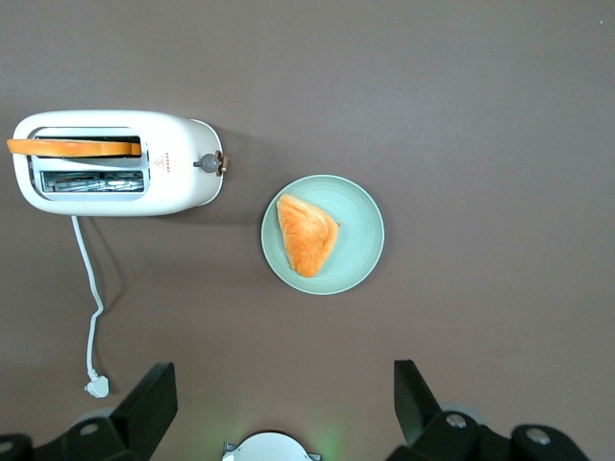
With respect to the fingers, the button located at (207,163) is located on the left.
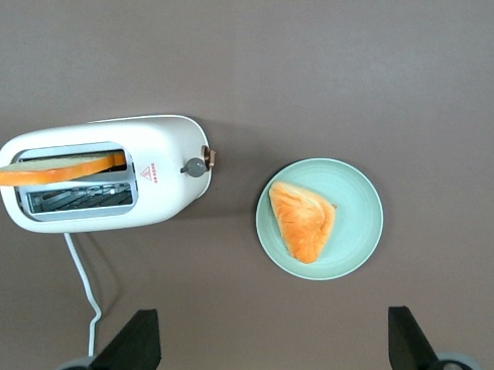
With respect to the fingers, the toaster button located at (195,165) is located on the left.
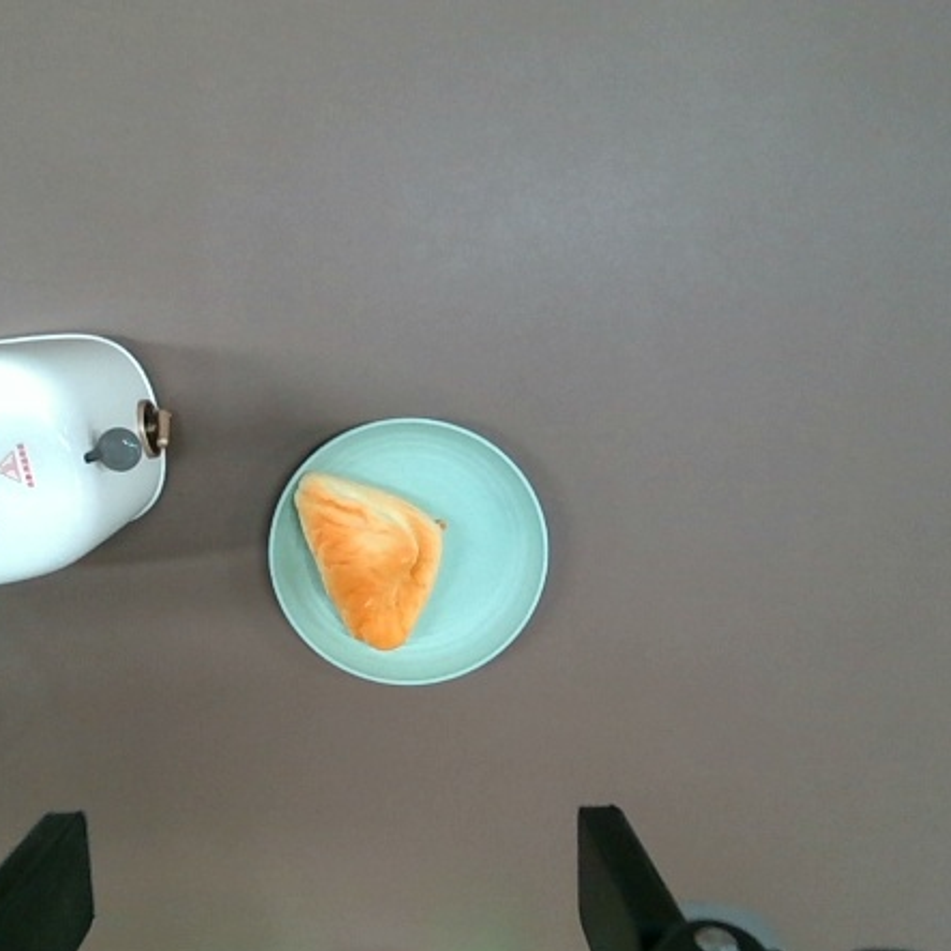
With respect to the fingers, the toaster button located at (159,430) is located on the left.
